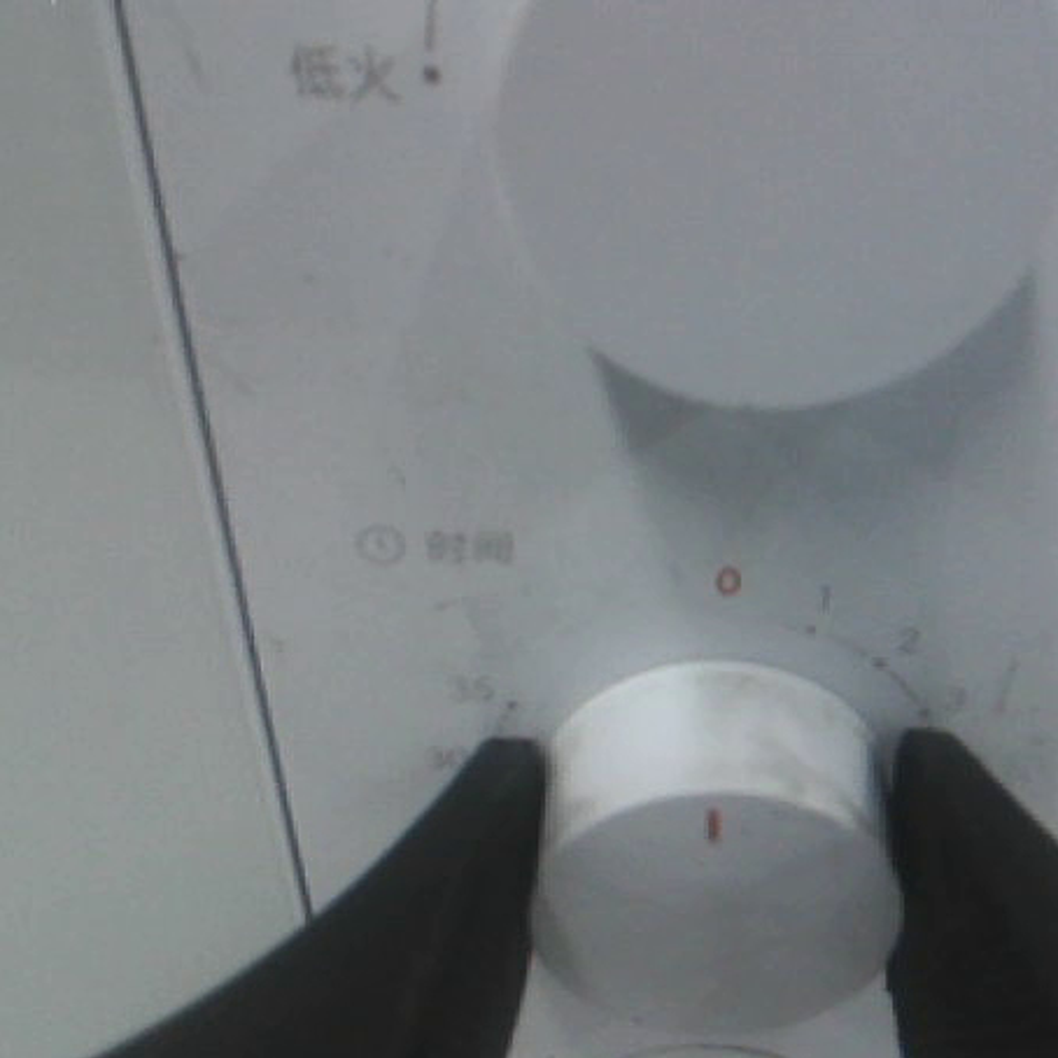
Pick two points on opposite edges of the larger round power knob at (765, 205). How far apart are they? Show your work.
True span ~ 3.4 cm
Edge pixels: (513, 205), (1049, 205)
Span in the image = 1049 - 513 = 536 px
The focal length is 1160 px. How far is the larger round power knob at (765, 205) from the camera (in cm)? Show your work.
Distance = focal length * true span / span in the image = 1160 * 3.4 / 536 = 7.4 cm
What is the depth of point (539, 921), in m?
0.112
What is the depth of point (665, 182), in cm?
7.4
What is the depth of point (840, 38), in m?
0.069
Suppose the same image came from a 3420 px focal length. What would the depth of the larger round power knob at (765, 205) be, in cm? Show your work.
Distance = focal length * true span / span in the image = 3420 * 3.4 / 536 = 21.7 cm
